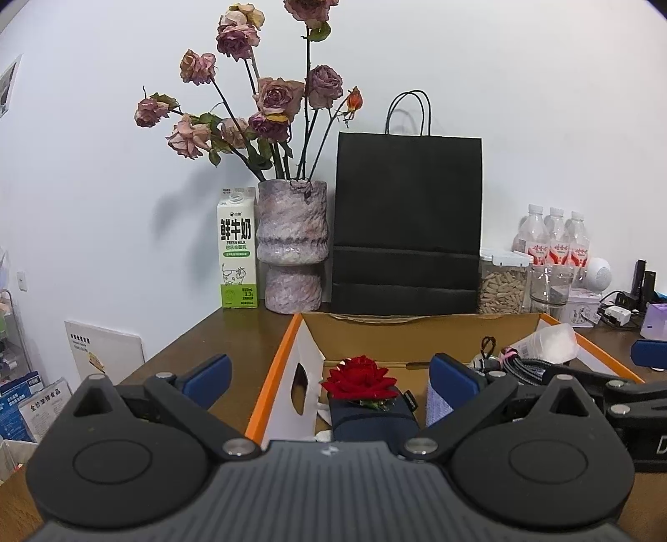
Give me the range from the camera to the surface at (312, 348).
Roughly 34.7 centimetres from the viewpoint.
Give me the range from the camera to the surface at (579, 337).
Roughly 26.8 centimetres from the viewpoint.
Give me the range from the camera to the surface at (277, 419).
Roughly 19.2 centimetres from the viewpoint.
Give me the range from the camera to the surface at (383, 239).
Roughly 51.9 centimetres from the viewpoint.
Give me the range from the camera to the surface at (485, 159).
Roughly 55.7 centimetres from the viewpoint.
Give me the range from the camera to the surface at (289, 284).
Roughly 55.7 centimetres from the viewpoint.
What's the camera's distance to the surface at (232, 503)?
I'd say 4.1 centimetres.
